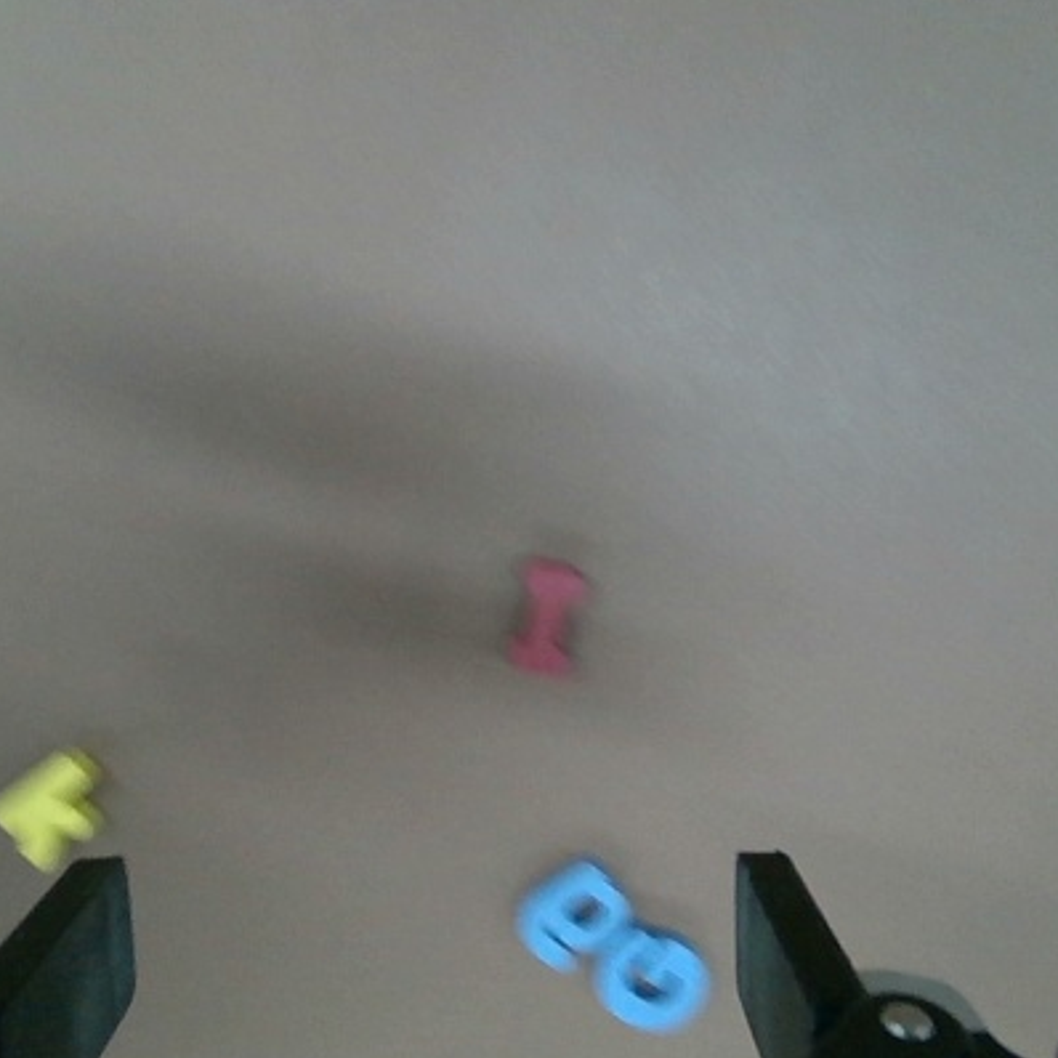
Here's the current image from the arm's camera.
(1) What gripper opening do I need for the blue letter at pixel (578, 910)? Tell me briefly.
Solution: The physical width of the blue letter at pixel (578, 910) comes out to 3.5 centimetres.
